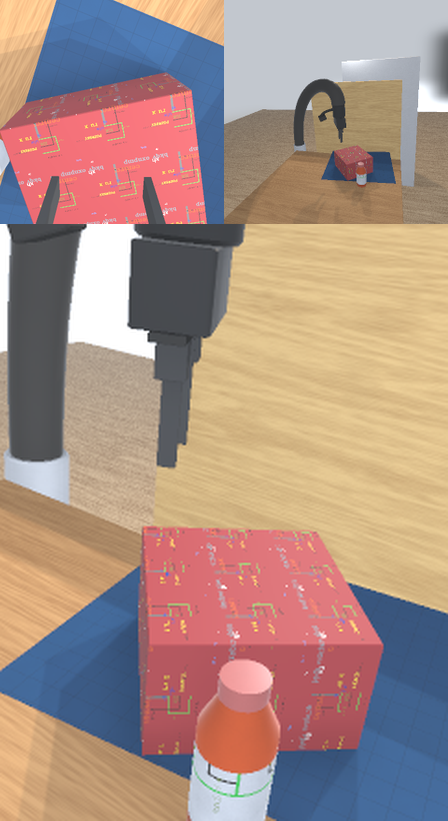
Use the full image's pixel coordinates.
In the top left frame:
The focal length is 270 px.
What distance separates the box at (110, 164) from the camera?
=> 10.1 inches
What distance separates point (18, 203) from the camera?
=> 14.8 inches
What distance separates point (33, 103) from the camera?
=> 12.5 inches
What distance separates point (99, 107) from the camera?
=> 9.6 inches
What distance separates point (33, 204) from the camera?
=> 10.5 inches
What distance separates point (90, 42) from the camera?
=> 12.4 inches
